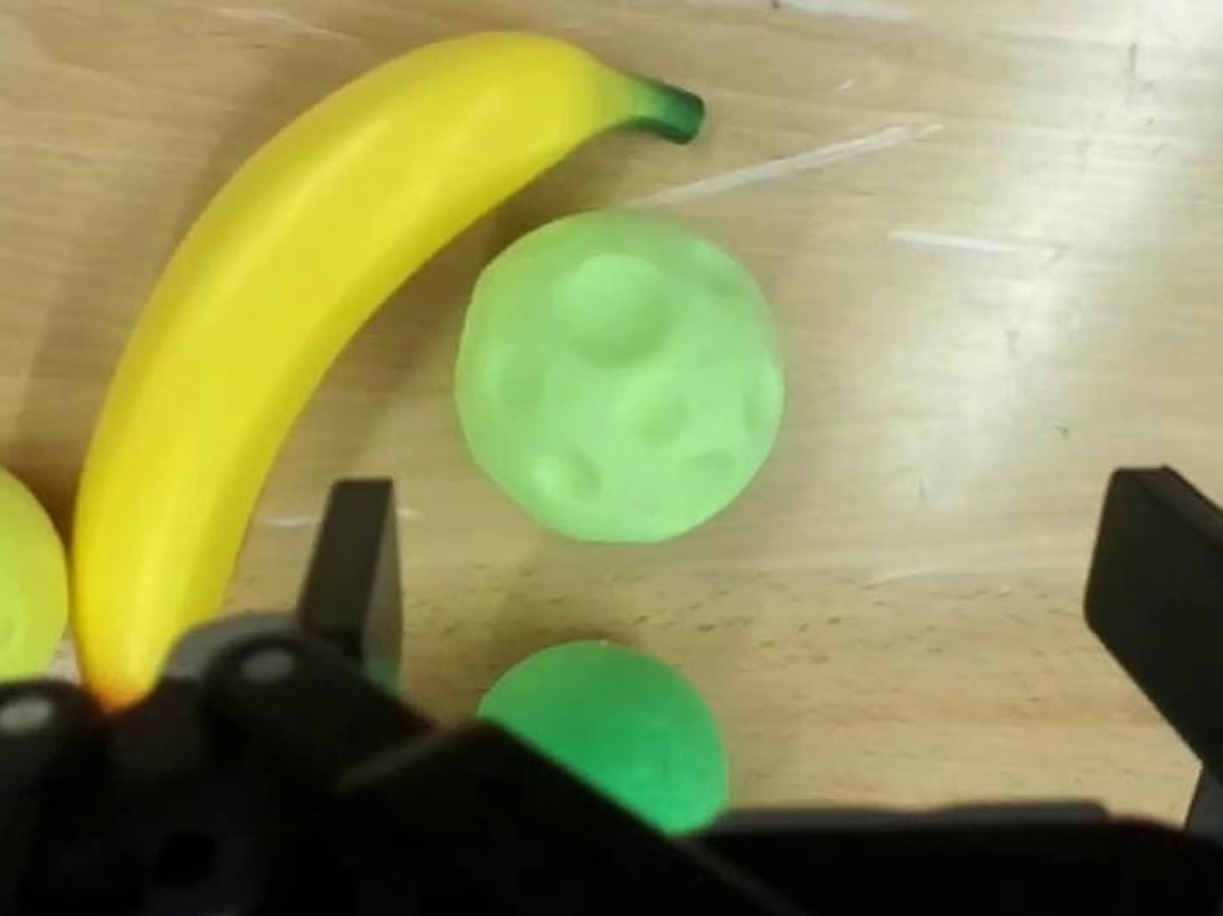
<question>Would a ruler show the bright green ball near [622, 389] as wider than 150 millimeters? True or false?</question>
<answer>False.</answer>
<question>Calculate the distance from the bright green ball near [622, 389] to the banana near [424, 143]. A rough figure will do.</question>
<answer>59 millimeters.</answer>
